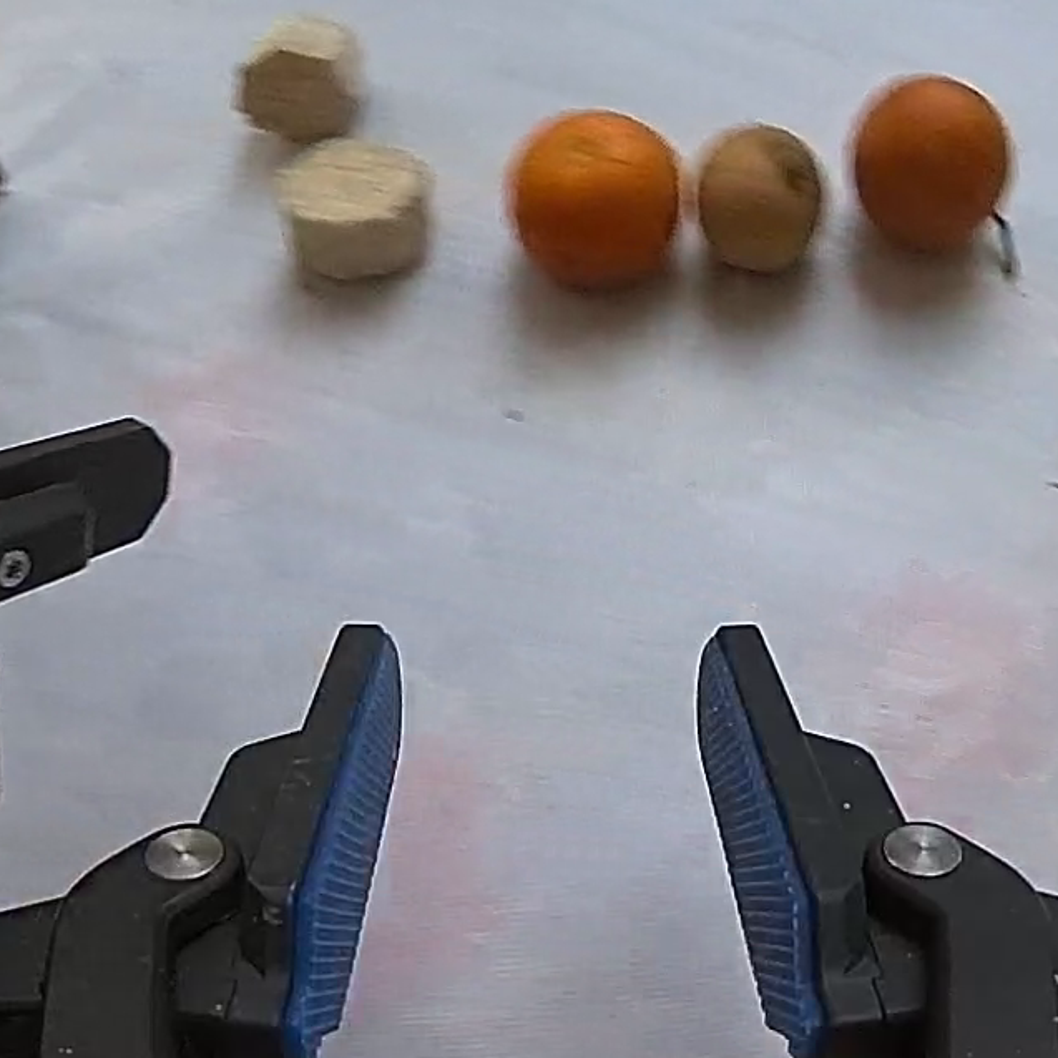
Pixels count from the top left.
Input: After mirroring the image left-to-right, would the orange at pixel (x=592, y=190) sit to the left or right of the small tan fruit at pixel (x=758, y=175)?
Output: right
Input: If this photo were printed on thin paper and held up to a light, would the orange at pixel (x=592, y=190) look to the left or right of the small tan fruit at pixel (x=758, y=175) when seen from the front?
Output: left
